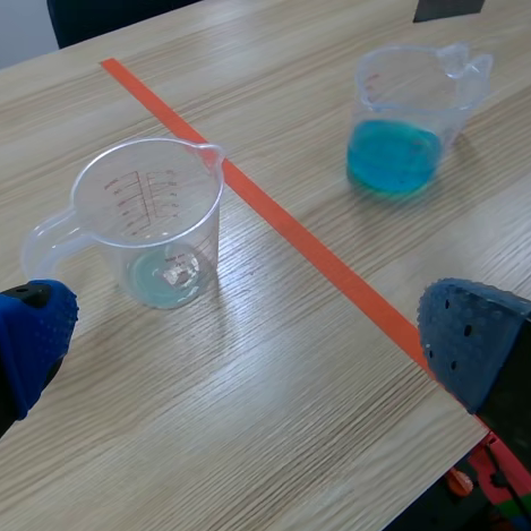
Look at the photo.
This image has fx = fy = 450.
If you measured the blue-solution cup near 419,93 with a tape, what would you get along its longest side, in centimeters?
11.1 centimeters
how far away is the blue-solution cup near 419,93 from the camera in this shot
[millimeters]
368 millimeters
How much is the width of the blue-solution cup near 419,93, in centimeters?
7.7 centimeters
